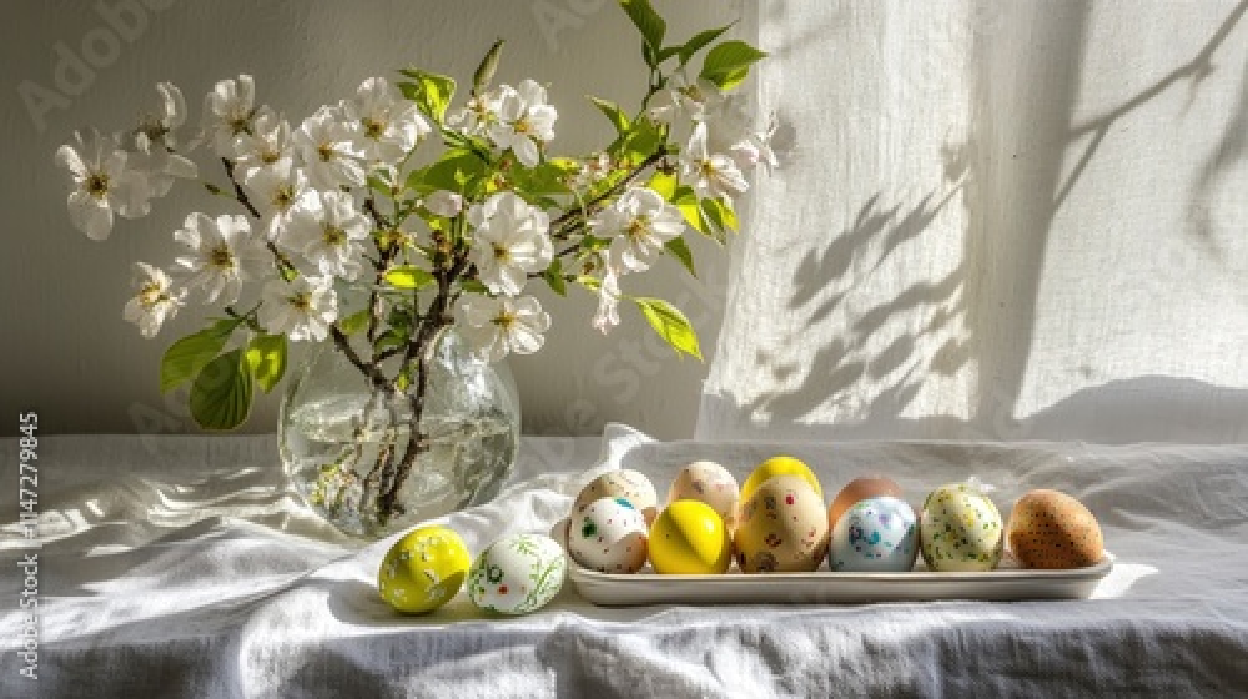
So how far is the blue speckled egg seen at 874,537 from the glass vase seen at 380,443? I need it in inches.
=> 12.9in
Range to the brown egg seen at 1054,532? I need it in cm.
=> 142.1cm
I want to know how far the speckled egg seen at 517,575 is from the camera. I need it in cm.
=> 139.1cm
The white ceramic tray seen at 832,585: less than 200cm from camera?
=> yes
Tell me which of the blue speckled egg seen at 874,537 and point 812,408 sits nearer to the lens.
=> the blue speckled egg seen at 874,537
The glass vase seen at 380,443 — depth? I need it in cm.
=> 155.0cm
